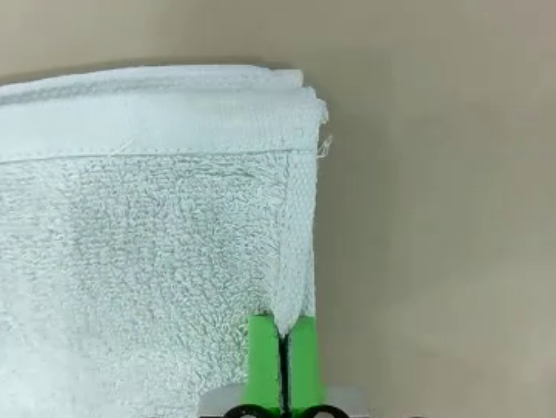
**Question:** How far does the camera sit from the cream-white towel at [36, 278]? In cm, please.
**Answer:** 14.3

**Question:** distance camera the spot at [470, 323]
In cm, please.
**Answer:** 17.6

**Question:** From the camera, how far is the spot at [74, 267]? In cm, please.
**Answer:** 14.2

